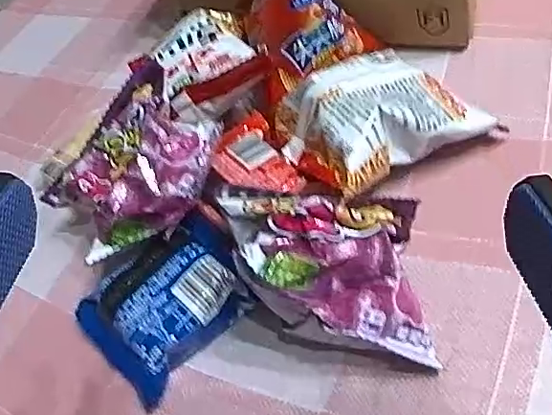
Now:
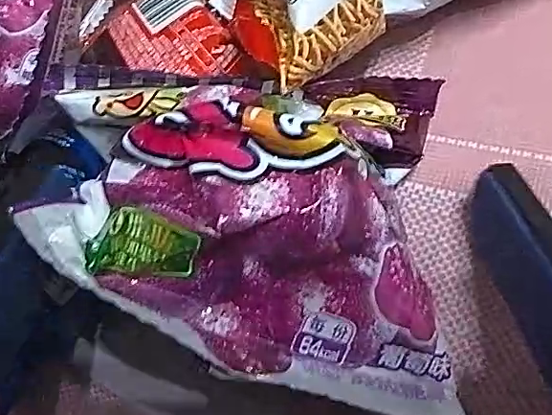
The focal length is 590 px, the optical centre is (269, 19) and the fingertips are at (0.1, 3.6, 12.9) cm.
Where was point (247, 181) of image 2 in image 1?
[337, 241]
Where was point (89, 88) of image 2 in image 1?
[237, 197]
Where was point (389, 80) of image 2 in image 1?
[389, 199]
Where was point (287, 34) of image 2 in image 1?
[341, 173]
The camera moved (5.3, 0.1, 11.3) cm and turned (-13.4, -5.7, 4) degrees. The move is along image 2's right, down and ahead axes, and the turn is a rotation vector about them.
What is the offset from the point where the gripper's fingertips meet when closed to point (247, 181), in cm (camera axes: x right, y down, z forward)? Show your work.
Same point in image 1: (337, 241)
Lens distortion: large, but it mostly cancels out here
Without the rotation = (337, 241) rotated by (13.4, 5.7, -4) degrees = (402, 89)
Parallax in x = 402 - 247 = 155 px
Pixels from centre = 402 - 269 = 133 px
Depth = (focal length × move right - pixels from centre × move ahead) / parallax = (590 × 5.3 - 133 × 11.3) / 155 = (3127 - 1502.9) / 155 = 1624.1 / 155 = 10.5 cm
Right of the camera = (x - centre x) × depth / focal length = (247 - 269) × 10.5 / 590 = -0.4 cm
Down from the camera = (y - centre y) × depth / focal length = (181 - 19) × 10.5 / 590 = 2.9 cm
From the fingertips = (right, down, depth) - fingertips = (-0.4, 2.9, 10.5) - (0.1, 3.6, 12.9) = (-0.5, -0.7, -2.4) cm
Between the fingers? maybe
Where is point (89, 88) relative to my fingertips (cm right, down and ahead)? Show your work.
Same point in image 1: (237, 197)
Lens distortion: small
Without the rotation = (237, 197) rotated by (13.4, 5.7, -4) degrees = (303, 54)
Parallax in x = 303 - 89 = 214 px
Pixels from centre = 303 - 269 = 34 px
Depth = (focal length × move right - pixels from centre × move ahead) / parallax = (590 × 5.3 - 34 × 11.3) / 214 = (3127 - 384.2) / 214 = 2742.8 / 214 = 12.8 cm
Right of the camera ≈ -4.1 cm
Down from the camera ≈ 1.6 cm
From the fingertips = (right, down, depth) - fingertips = (-4.1, 1.6, 12.8) - (0.1, 3.6, 12.9) = (-4.2, -2.0, -0.1) cm
Between the fingers? no
